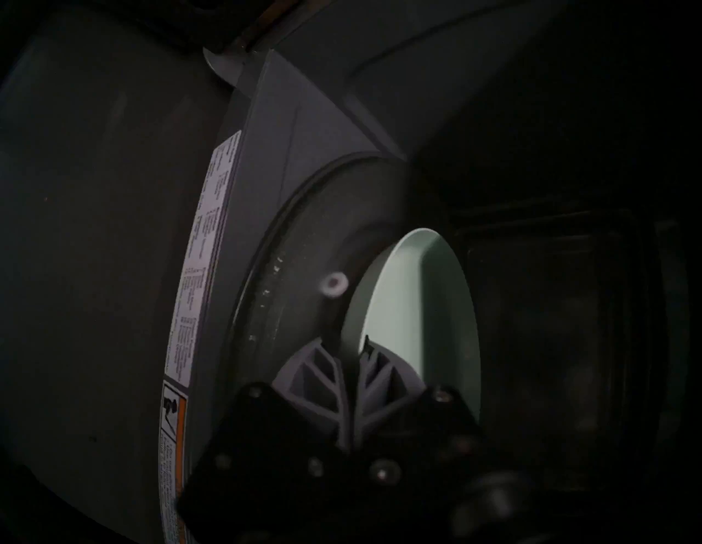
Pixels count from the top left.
[INFO] the spot at column 361, row 39 observed depth: 12.7 cm
[INFO] measured depth of the spot at column 139, row 184: 11.7 cm
[INFO] the spot at column 385, row 41 to the spot at column 299, row 103 straight line: 5.8 cm
[INFO] the spot at column 385, row 41 observed depth: 12.8 cm
[INFO] the spot at column 198, row 220 vs the spot at column 542, row 320 closest: the spot at column 198, row 220
